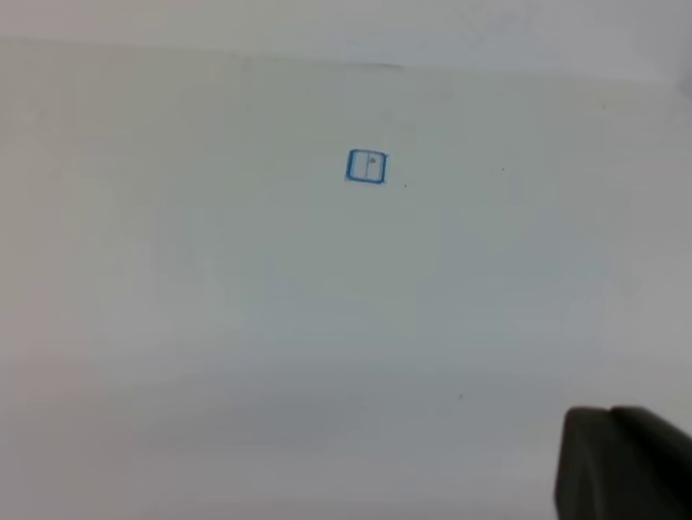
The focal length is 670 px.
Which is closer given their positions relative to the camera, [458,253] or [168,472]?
[168,472]

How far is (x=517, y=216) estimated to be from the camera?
1.416 feet

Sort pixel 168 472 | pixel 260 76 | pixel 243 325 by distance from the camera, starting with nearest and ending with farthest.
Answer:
1. pixel 168 472
2. pixel 243 325
3. pixel 260 76

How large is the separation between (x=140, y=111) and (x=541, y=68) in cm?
33.4

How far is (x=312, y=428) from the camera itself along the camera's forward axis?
28.9 cm

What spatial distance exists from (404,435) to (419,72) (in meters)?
0.359

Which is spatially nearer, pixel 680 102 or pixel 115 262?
pixel 115 262

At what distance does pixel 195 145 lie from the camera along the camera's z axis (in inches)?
17.30

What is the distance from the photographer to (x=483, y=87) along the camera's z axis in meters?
0.562

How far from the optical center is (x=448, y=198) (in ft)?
1.430

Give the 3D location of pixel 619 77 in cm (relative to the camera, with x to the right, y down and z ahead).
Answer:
(23.5, -15.7, 59.8)

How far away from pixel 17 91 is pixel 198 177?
15.1cm

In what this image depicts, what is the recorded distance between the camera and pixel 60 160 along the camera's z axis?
405 mm

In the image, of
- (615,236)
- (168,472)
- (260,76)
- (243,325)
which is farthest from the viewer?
(260,76)

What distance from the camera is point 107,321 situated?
316 mm

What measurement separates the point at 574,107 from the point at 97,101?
365 millimetres

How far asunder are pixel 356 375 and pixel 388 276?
2.92 inches

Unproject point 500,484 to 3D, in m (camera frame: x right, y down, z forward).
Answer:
(0.064, 0.094, 0.283)

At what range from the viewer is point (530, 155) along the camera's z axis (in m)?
0.491

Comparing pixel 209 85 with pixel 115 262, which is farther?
pixel 209 85

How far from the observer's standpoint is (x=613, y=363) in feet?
1.140

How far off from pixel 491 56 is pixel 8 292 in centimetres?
41.8

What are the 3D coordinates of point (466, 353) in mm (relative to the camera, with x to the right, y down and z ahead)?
(60, 46, 336)
